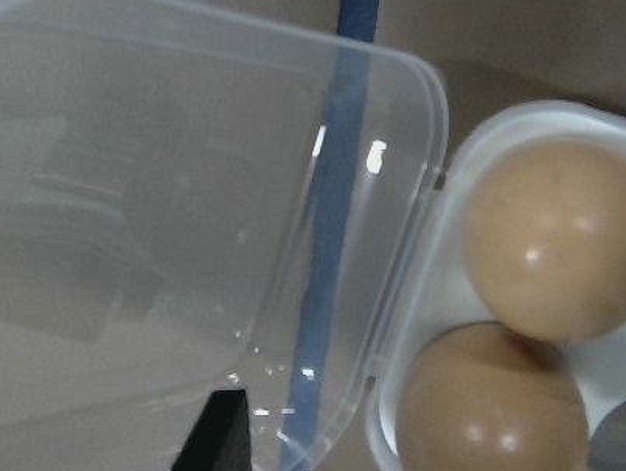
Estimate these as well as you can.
the point at 619,350 z distance from camera (millimeters): 163
the point at 375,456 depth estimate (millimeters): 194
the point at 162,20 vs the point at 111,467 nearer: point at 162,20
the point at 375,456 to the point at 619,350 straight line (millimeters): 70
Euclidean the point at 31,132–the point at 111,467 (millimeters): 100
